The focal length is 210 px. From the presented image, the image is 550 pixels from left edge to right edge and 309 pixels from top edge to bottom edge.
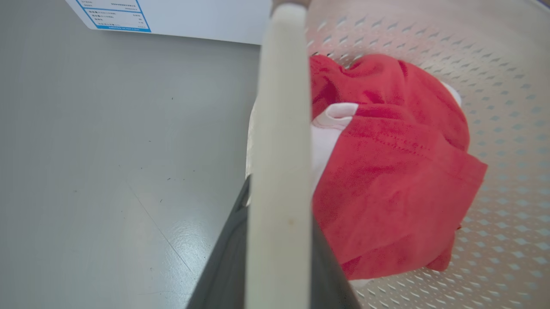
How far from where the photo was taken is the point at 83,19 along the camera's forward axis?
0.728 ft
